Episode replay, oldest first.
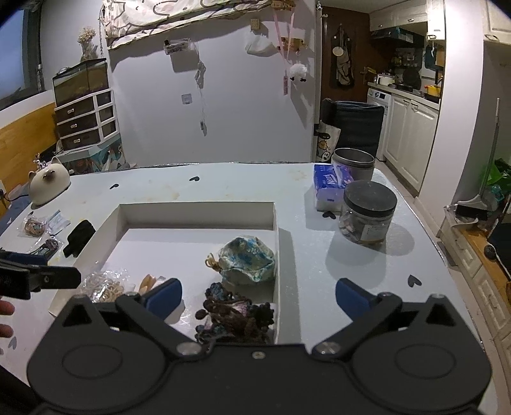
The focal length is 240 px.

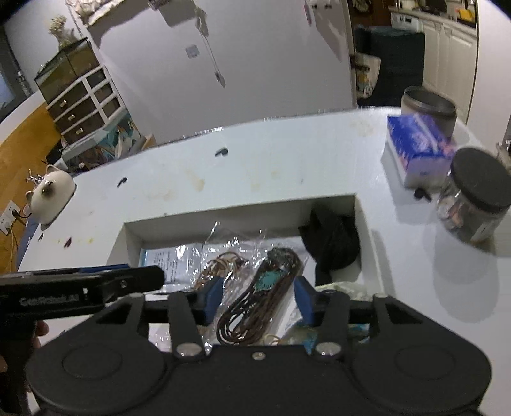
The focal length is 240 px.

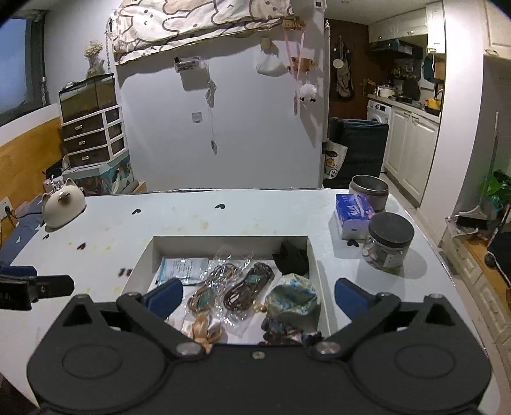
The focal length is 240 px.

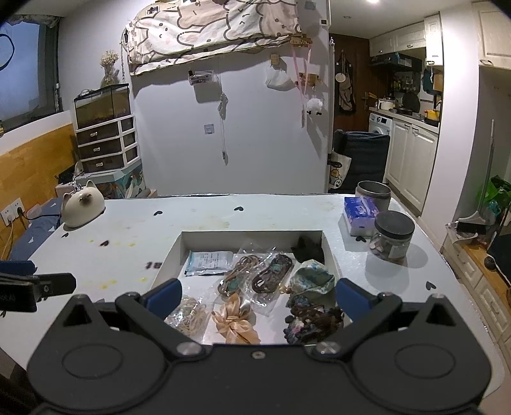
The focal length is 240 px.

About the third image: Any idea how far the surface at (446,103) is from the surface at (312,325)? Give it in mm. That's roughly 1900 mm.
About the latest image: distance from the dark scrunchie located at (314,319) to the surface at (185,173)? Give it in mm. Just about 1293 mm.
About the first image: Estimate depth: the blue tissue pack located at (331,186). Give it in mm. The blue tissue pack located at (331,186) sits about 445 mm away.
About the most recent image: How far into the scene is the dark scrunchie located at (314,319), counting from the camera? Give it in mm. Estimated at 305 mm.
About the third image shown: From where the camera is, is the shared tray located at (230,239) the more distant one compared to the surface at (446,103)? No.
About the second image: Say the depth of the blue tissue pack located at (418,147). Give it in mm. Around 249 mm.
